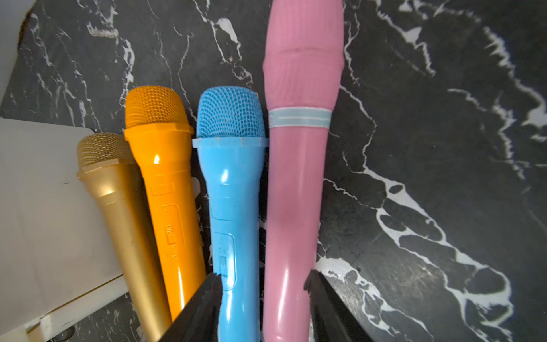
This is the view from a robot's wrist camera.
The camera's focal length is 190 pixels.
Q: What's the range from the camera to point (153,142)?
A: 139 mm
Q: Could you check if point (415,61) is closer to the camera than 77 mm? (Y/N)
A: N
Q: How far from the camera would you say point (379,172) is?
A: 120 mm
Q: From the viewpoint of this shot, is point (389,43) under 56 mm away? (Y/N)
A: N
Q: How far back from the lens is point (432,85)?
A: 107 mm
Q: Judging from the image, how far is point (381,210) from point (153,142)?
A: 161 mm
